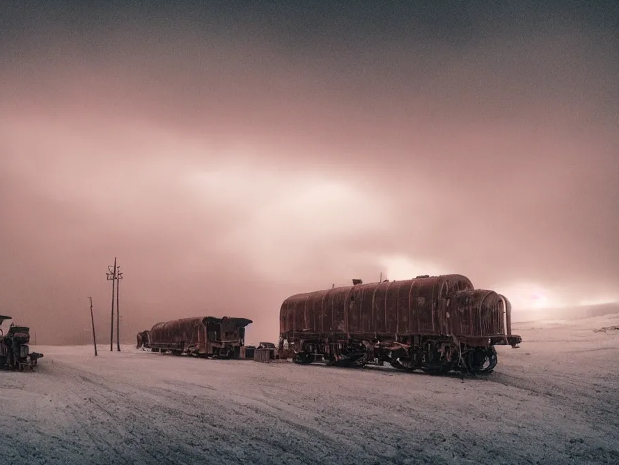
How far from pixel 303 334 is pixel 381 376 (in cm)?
1114

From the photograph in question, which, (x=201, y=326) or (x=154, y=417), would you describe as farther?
(x=201, y=326)

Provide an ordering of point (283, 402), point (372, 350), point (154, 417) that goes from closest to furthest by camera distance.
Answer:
1. point (154, 417)
2. point (283, 402)
3. point (372, 350)

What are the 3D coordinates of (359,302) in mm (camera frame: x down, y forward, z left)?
(3942, 28159, -2752)

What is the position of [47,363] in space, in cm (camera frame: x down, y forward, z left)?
(829, 3081, 1653)

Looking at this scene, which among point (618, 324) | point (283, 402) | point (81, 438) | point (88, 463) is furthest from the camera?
point (618, 324)

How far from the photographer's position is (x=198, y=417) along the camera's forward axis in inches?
483

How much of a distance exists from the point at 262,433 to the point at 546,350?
34200mm

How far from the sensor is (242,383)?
750 inches

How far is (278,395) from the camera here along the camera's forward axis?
15910 millimetres

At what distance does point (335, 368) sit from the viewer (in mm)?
27367

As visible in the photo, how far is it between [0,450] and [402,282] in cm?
1998

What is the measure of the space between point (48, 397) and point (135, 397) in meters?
2.75

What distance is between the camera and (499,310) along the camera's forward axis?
72.9 feet

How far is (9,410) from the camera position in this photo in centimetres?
1284

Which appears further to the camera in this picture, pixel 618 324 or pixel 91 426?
pixel 618 324

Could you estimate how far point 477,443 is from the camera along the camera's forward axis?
10356 mm

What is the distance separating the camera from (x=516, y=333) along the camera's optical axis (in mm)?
56893

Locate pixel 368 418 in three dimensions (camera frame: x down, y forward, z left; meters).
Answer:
(4.56, 12.35, -1.43)

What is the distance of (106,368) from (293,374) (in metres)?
10.5

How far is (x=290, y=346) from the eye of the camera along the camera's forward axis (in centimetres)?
3414

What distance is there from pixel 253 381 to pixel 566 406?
1086 cm

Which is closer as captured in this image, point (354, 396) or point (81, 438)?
point (81, 438)
